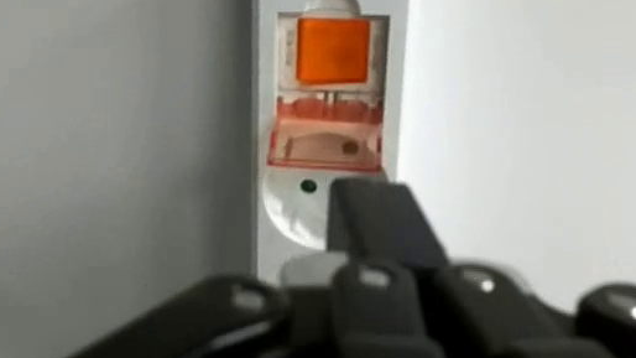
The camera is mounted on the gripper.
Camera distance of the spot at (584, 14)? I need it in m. 0.309 metres.
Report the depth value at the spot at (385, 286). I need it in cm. 12.9 centimetres.
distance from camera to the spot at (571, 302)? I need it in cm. 35.7 centimetres.
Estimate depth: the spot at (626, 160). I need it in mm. 331 millimetres.
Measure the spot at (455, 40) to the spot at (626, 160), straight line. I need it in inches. 2.9 inches.
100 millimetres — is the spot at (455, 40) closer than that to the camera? Nope.
